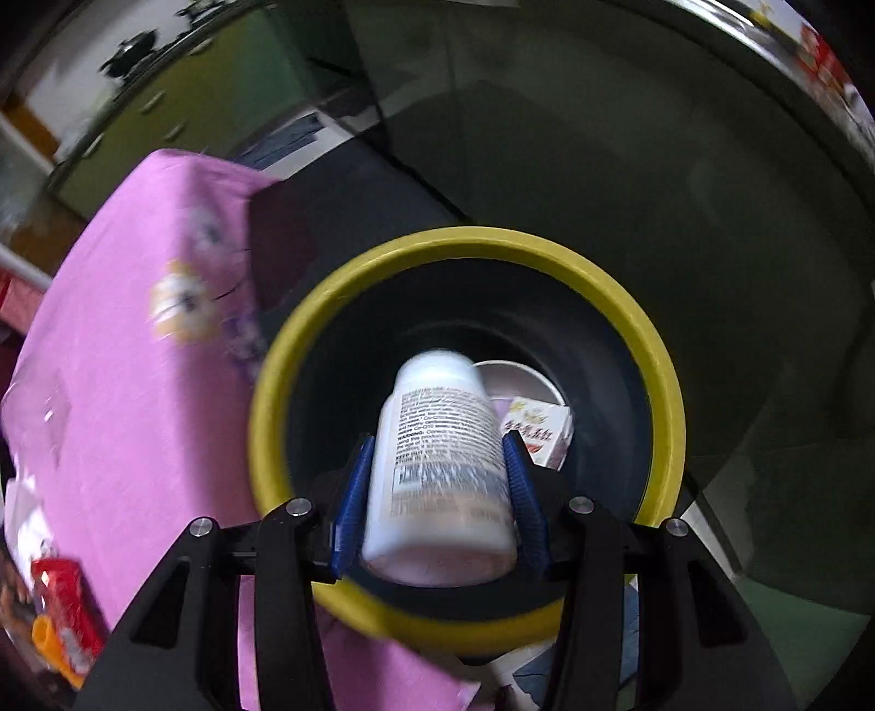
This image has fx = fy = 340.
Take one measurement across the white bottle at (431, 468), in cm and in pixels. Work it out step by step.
True size ~ 4.2 cm
Endpoints: (372, 461), (507, 477)
Size in pixels = sqrt((507 - 372)**2 + (477 - 461)**2) = 136 px
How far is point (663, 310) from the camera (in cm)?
42.9
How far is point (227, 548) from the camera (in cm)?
6.3
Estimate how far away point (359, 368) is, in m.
0.231
